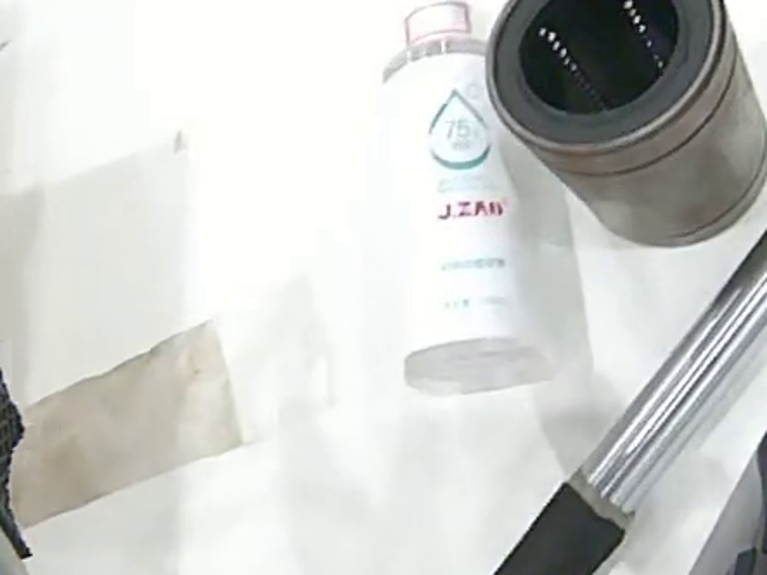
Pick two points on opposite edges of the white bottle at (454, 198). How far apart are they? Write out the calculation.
Physical size ≈ 3.1 cm
Edge pixels: (398, 211), (511, 187)
Size in the image = √((511 − 398)² + (211 − 187)²) = 116 px
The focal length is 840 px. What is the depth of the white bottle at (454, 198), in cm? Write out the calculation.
Depth = focal length × physical size / size in the image = 840 × 3.1 / 116 = 22.4 cm
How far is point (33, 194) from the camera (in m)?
0.377
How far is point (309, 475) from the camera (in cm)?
25.9
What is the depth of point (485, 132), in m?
0.224
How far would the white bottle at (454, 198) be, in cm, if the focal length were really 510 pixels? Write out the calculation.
Depth = focal length × physical size / size in the image = 510 × 3.1 / 116 = 13.6 cm
